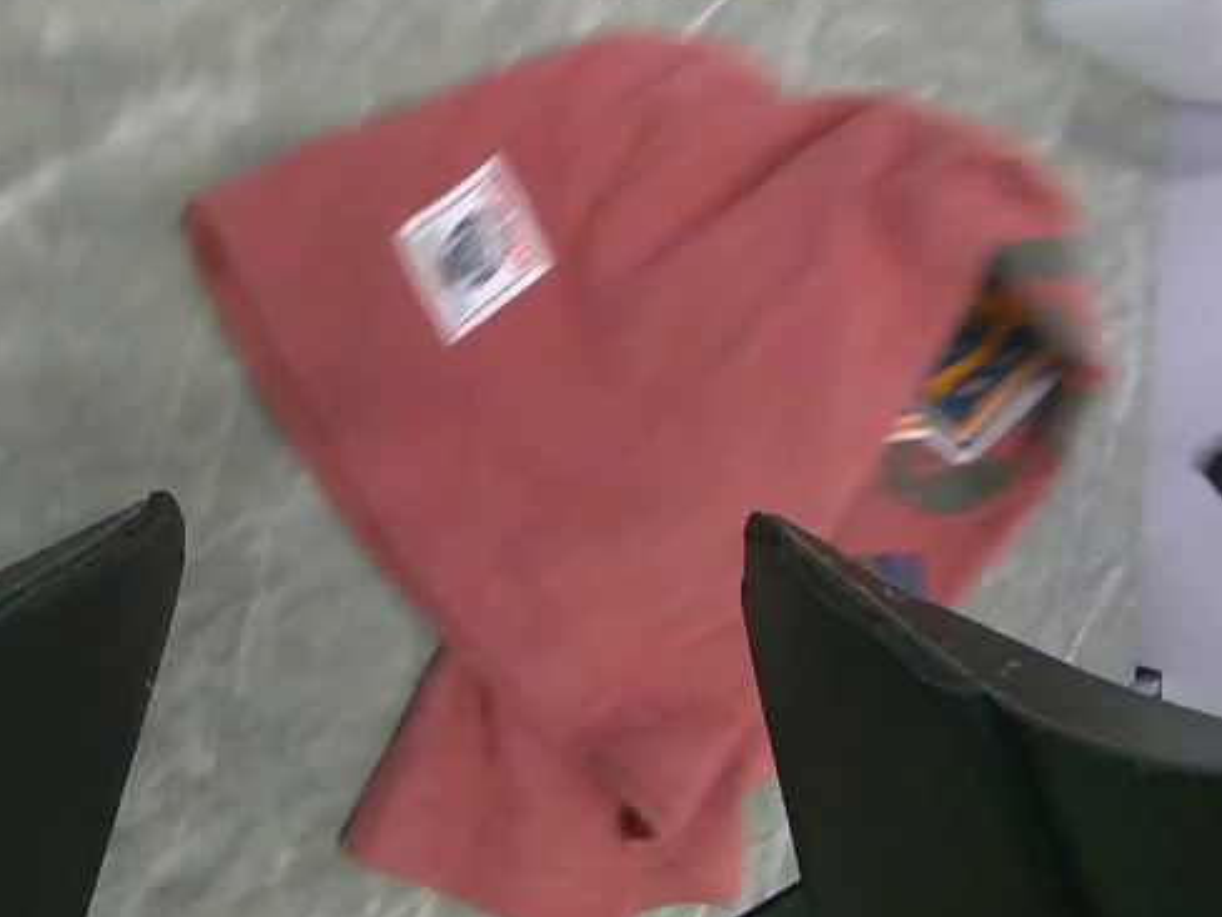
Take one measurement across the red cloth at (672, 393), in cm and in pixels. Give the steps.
True size ≈ 24.1 cm
Edge pixels: (584, 46), (769, 772)
Size in pixels = √((769 − 584)² + (772 − 46)²) = 749 px
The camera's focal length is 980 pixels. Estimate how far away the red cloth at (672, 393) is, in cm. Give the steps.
Distance = focal length × true size ÷ size in pixels = 980 × 24.1 ÷ 749 = 31.5 cm
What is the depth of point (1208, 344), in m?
0.65
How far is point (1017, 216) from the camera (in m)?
0.29
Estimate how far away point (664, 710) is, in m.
0.30
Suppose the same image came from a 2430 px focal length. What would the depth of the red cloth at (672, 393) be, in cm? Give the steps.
Distance = focal length × true size ÷ size in pixels = 2430 × 24.1 ÷ 749 = 78.2 cm
